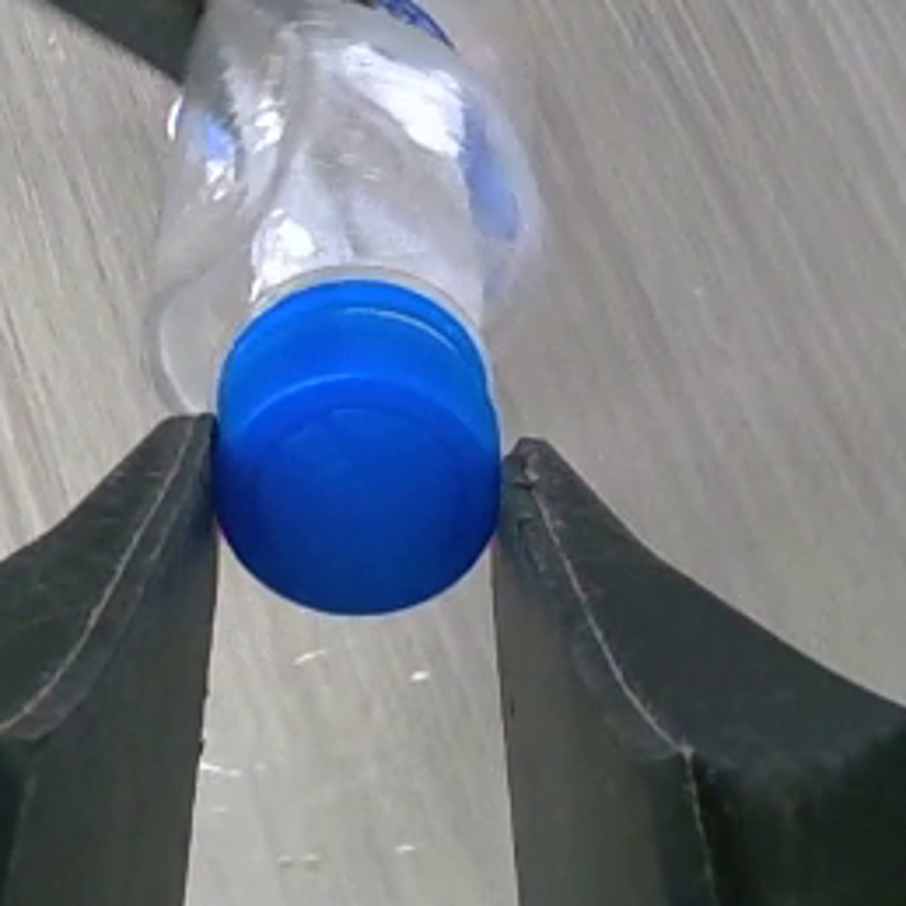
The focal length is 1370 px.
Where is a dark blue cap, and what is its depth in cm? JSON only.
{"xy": [355, 390], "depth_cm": 13.1}
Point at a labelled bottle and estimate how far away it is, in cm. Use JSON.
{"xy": [355, 215], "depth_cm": 17.3}
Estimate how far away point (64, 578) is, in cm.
9.8
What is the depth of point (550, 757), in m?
0.099
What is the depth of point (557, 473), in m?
0.128
